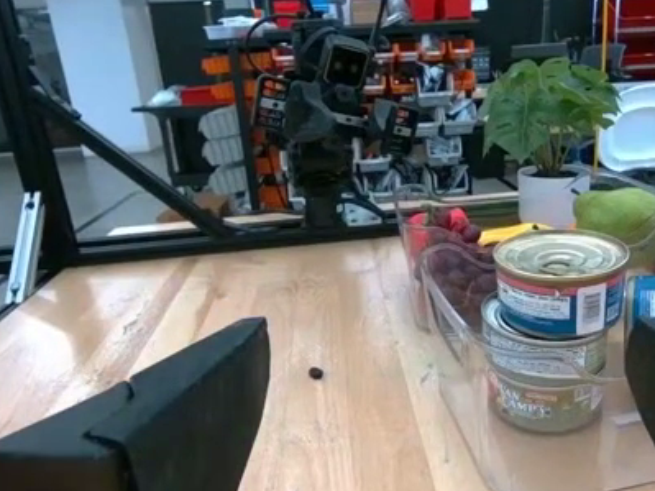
Operator: What's the as-the-crow-flies distance from the spot at pixel (645,132) to the spot at pixel (189,9)? [m]
Robot: Around 3.43 metres
Operator: is the spot at pixel (248,148) behind the spot at pixel (123,299) depth-wise
Write 1 for yes and 0 for no.
Robot: 1
Operator: How far into the scene is the spot at pixel (82,41), counting from the camera? [m]
Robot: Around 4.96 metres
